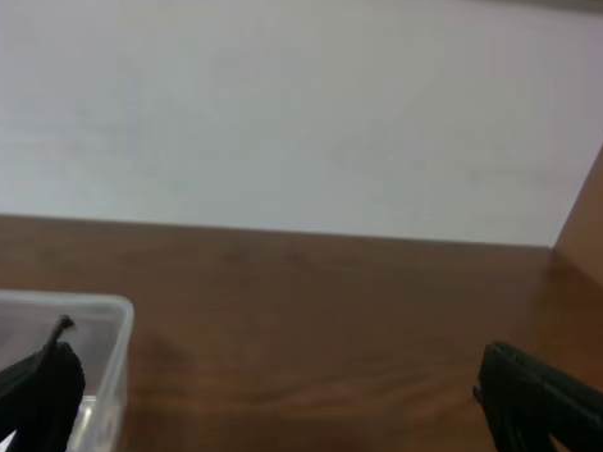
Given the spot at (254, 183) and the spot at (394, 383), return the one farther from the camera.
The spot at (254, 183)

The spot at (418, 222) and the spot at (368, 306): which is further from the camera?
The spot at (418, 222)

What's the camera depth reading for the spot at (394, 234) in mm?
694 mm

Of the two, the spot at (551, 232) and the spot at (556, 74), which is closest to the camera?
The spot at (556, 74)

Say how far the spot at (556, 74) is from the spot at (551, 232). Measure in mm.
263 mm

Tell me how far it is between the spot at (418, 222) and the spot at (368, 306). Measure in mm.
232 mm

